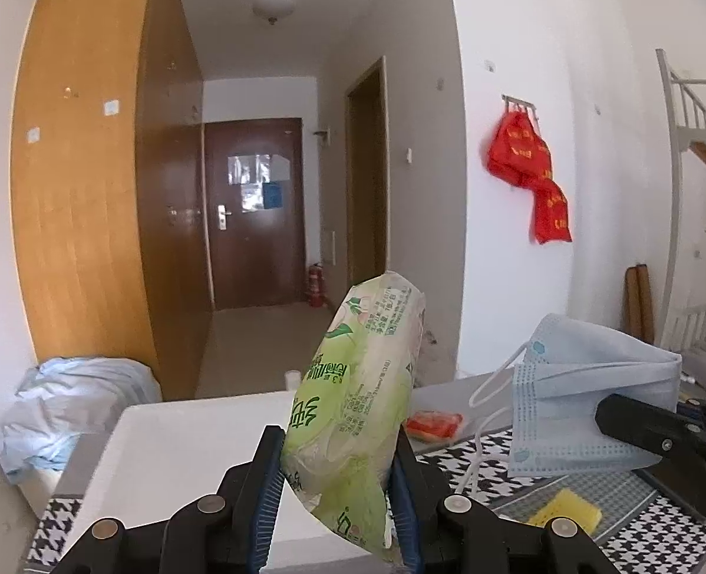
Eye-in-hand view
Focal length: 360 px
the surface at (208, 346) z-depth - 261.5 centimeters
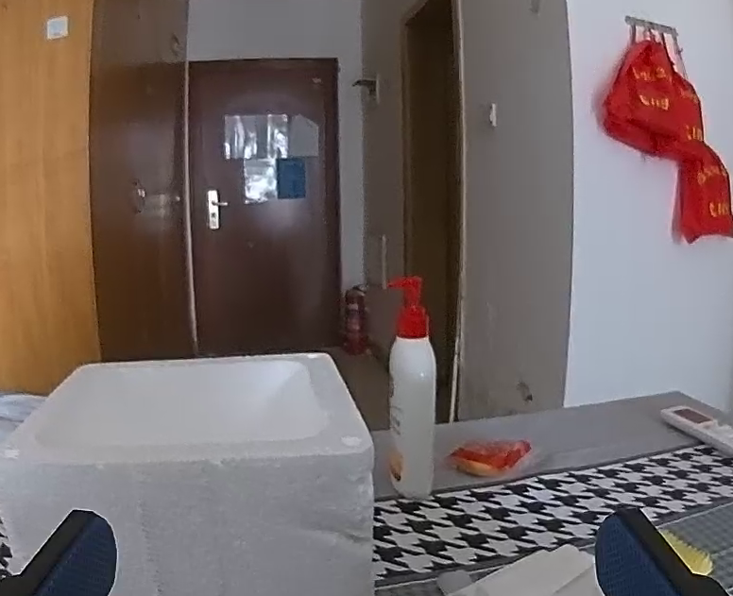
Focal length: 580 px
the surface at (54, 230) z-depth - 127.4 centimeters
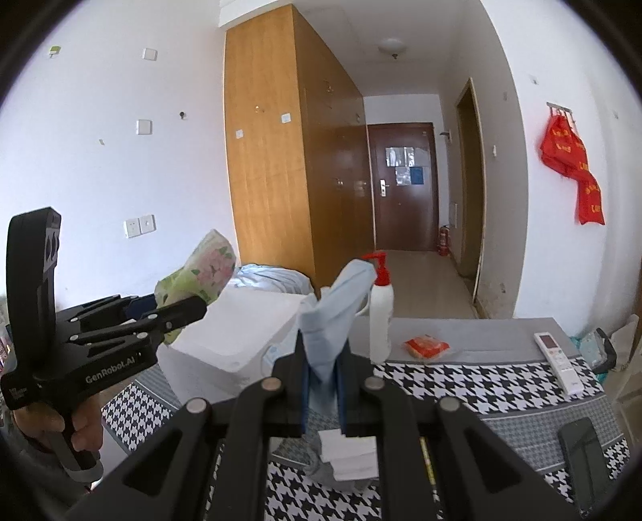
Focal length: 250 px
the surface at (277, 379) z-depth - 7.9 centimeters
